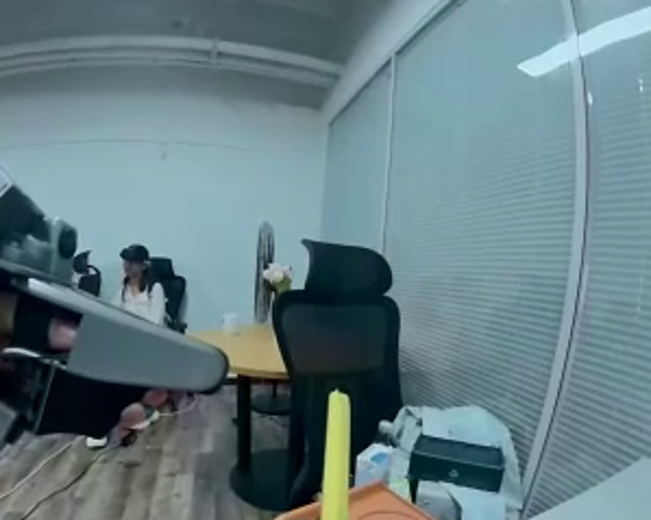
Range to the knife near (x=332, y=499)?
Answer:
Estimated at 97 millimeters.
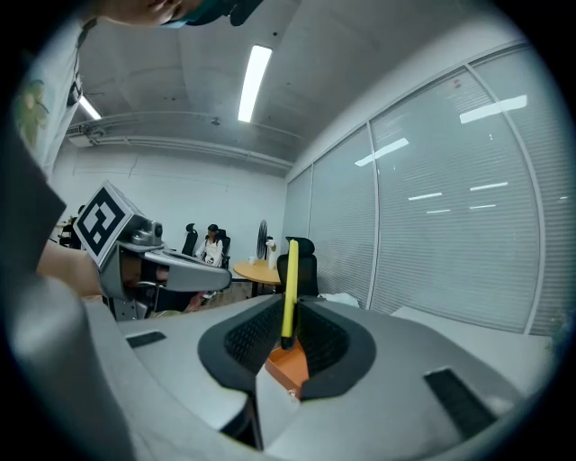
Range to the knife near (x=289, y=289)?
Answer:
Estimated at 114 millimeters.
